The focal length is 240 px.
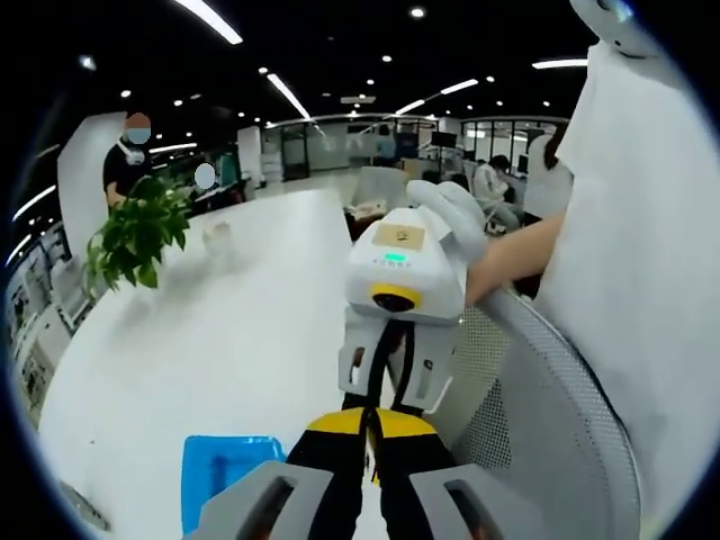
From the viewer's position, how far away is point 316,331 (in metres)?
0.381

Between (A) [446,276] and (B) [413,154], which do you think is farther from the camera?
(B) [413,154]

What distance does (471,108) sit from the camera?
3581mm

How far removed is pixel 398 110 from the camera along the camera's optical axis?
3872 mm

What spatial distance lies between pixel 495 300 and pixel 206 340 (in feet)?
1.528

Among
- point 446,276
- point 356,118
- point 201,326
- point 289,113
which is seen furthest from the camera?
point 356,118

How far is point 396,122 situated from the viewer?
159.62 inches

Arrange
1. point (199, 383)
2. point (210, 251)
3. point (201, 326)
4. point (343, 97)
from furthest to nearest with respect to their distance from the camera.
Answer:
point (343, 97)
point (210, 251)
point (201, 326)
point (199, 383)

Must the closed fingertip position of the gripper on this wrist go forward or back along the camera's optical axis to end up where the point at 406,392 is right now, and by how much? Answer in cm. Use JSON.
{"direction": "forward", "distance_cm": 3.0}

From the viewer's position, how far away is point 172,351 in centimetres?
32.7

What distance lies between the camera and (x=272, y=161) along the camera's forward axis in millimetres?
4366

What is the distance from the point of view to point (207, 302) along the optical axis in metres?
0.457

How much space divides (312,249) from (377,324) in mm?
534

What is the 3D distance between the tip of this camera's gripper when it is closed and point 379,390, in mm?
42

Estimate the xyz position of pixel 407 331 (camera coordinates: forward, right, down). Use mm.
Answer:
(161, 23, 26)

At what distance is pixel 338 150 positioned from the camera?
437.7 centimetres

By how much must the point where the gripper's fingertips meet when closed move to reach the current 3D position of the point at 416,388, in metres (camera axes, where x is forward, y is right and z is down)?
(0.030, 0.025, 0.004)

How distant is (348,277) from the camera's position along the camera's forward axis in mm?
116

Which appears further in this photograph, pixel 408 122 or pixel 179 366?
pixel 408 122

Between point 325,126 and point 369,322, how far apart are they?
17.577ft

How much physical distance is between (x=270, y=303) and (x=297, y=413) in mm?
256

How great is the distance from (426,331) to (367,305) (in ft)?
0.158

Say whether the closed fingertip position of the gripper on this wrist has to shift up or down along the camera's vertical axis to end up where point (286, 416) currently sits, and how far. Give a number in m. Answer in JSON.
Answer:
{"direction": "down", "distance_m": 0.097}

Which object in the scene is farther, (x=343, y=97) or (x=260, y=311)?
(x=343, y=97)

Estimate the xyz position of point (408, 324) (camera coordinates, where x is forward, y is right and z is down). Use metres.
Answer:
(0.160, 0.024, 0.022)

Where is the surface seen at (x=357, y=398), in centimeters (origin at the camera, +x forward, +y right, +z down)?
(15.1, -1.1, 7.2)

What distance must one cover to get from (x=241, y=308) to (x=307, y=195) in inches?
42.38
